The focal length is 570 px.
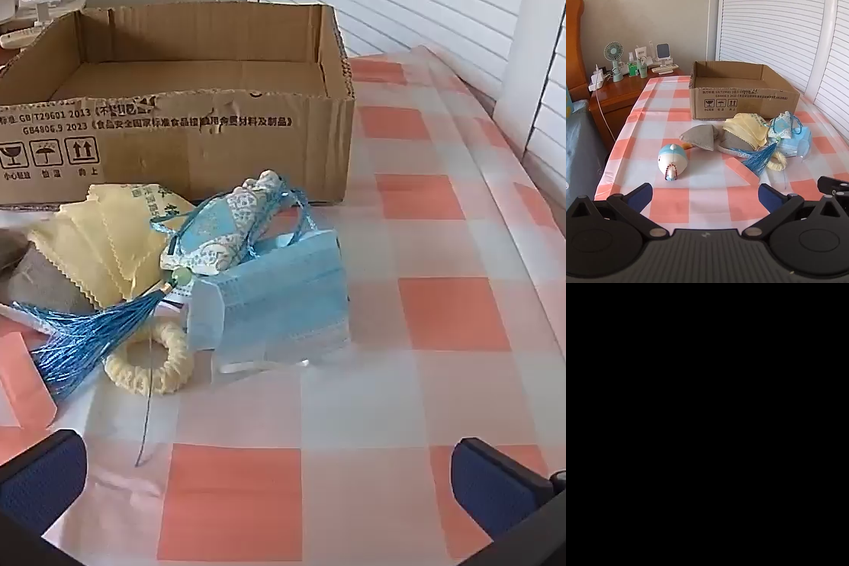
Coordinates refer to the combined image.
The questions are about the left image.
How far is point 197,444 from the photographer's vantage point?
233mm

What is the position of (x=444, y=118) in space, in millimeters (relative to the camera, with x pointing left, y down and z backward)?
(-142, -146, -474)

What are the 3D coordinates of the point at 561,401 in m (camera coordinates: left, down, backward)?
(-0.139, 0.058, -0.254)

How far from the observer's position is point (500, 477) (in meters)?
0.11

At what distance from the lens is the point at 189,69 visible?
504mm

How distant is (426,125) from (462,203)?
0.12m

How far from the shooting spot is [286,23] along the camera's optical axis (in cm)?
50.1

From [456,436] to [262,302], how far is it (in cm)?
10.5

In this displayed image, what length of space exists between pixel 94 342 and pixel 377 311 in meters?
0.14

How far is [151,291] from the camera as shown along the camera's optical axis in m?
0.27

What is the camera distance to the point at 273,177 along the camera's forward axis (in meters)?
0.30

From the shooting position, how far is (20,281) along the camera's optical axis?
0.28 metres

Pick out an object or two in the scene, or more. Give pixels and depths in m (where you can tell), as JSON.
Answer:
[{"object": "open cardboard box", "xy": [168, 143], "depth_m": 0.324}, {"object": "patterned sachet", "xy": [222, 227], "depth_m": 0.275}, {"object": "blue tassel", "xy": [85, 334], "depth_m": 0.258}, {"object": "cream ring", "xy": [150, 364]}]

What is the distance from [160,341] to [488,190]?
10.28 inches

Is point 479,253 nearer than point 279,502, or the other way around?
point 279,502

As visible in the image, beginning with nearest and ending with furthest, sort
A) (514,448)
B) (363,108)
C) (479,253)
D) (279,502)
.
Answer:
(279,502) → (514,448) → (479,253) → (363,108)

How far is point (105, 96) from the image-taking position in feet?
1.50

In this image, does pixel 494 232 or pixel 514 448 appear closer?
pixel 514 448
